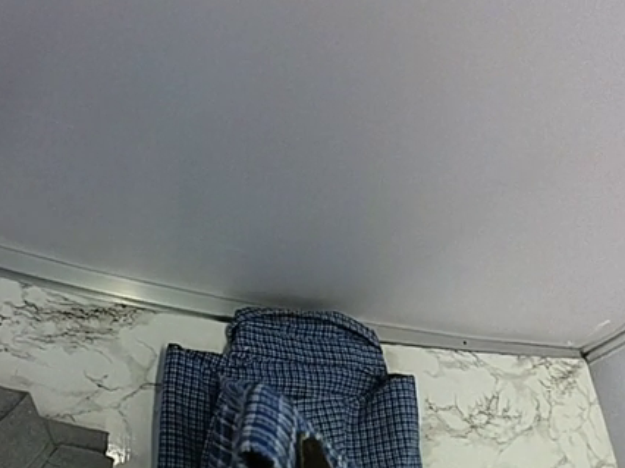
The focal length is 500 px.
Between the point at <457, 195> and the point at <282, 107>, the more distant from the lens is the point at <457, 195>.
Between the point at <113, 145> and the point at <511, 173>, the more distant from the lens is the point at <511, 173>.
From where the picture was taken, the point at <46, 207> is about 0.37 m away.
